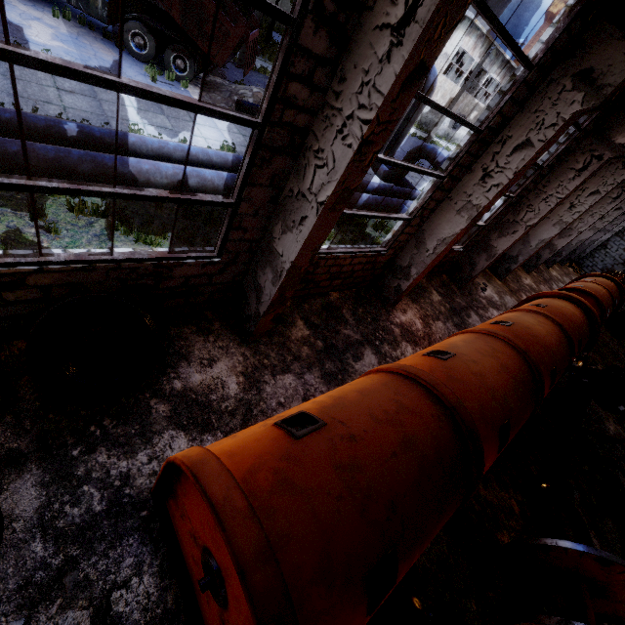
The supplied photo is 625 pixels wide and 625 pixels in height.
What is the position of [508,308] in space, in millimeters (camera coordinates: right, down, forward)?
(8082, -181, 12898)

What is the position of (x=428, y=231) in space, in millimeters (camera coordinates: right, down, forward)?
(2835, -1974, 7656)

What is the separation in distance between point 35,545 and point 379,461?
3643 millimetres

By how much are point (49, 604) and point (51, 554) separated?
0.42 metres

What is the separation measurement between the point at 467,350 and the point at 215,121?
1281 cm

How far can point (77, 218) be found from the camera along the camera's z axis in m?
6.46

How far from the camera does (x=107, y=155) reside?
6.11 metres

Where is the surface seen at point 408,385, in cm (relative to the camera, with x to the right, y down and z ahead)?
(126, 96, 411)

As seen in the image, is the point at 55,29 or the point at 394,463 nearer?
the point at 394,463

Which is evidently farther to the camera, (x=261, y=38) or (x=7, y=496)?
(x=261, y=38)

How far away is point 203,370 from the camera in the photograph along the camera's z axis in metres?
5.16

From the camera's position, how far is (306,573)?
86.5 inches

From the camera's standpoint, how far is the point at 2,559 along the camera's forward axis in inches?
120

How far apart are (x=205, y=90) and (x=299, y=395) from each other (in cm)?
1488

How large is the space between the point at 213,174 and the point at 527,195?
946cm

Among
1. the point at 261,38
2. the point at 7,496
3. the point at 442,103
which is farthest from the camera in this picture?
the point at 442,103

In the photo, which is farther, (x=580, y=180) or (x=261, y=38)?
(x=261, y=38)

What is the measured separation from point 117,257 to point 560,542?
23.3 feet

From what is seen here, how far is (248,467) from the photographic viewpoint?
8.53 feet

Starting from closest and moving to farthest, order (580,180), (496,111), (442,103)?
(496,111), (580,180), (442,103)

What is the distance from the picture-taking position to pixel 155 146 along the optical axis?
7223 mm

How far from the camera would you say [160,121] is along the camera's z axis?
10516 mm

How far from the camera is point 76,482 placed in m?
3.69
